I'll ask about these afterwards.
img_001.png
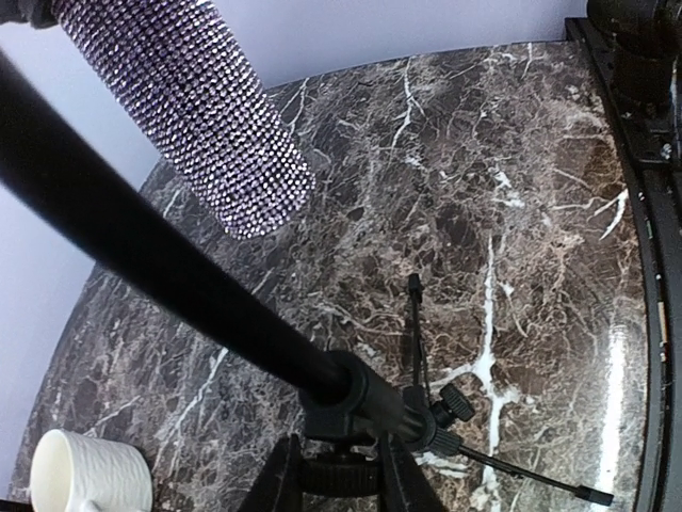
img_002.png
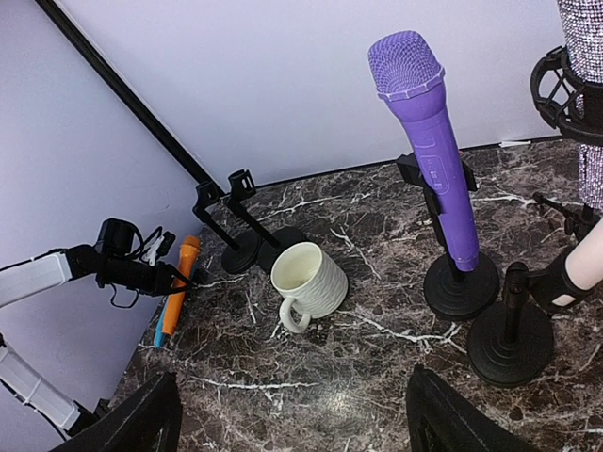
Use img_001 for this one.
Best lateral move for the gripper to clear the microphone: right.
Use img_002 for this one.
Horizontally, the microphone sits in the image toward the right.
